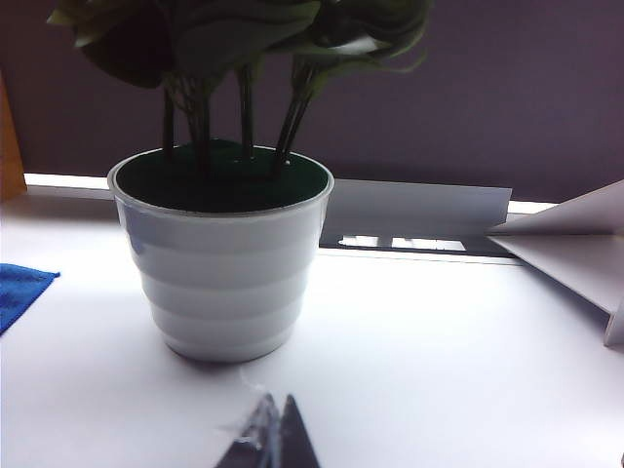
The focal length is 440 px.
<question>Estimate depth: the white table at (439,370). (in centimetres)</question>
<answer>34.7 centimetres, roughly.</answer>
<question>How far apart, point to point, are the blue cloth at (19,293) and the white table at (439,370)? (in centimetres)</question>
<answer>I get 37.1 centimetres.</answer>
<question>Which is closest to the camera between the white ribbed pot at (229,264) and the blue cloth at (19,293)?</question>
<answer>Pretty sure it's the white ribbed pot.</answer>
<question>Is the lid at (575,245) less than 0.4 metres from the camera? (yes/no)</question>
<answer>No</answer>
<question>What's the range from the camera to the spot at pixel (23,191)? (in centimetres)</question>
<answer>62.4 centimetres from the camera.</answer>
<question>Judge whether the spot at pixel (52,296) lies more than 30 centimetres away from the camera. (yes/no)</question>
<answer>Yes</answer>
